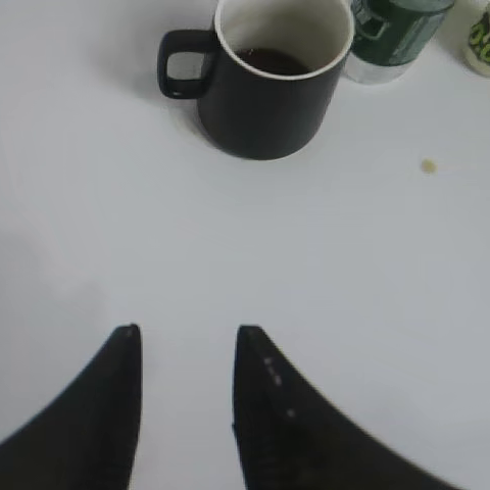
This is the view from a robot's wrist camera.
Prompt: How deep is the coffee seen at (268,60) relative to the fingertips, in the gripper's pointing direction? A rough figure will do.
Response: Approximately 27 cm

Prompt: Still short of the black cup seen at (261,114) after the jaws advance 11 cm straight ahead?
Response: Yep

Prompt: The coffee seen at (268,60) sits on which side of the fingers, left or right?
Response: Right

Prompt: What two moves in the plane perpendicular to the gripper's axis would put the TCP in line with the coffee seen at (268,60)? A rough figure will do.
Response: Right: 6 cm and up: 6 cm

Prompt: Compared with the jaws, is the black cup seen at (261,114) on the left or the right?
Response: Right

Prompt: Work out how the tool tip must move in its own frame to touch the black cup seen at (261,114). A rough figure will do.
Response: Right: 5 cm, up: 3 cm and forward: 21 cm

